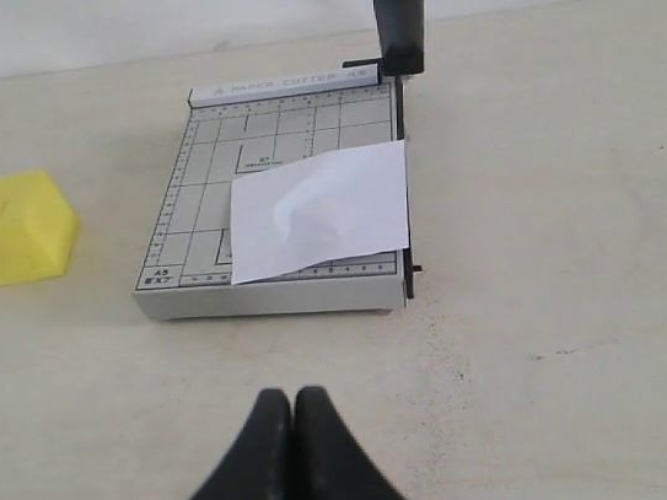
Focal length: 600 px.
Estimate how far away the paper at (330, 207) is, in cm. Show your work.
Actual size ≈ 12.0 cm
Edge pixels: (231, 229), (405, 191)
Size in the image = √((405 - 231)² + (229 - 191)²) = 178 px
Depth = focal length × actual size / size in the image = 600 × 12.0 / 178 = 40.4 cm
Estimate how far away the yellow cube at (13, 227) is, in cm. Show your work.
Actual size ≈ 8.1 cm
Edge pixels: (4, 177), (23, 281)
Size in the image = √((23 - 4)² + (281 - 177)²) = 106 px
Depth = focal length × actual size / size in the image = 600 × 8.1 / 106 = 45.8 cm
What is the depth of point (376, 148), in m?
0.435
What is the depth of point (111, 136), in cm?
59.6
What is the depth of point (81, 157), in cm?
58.3
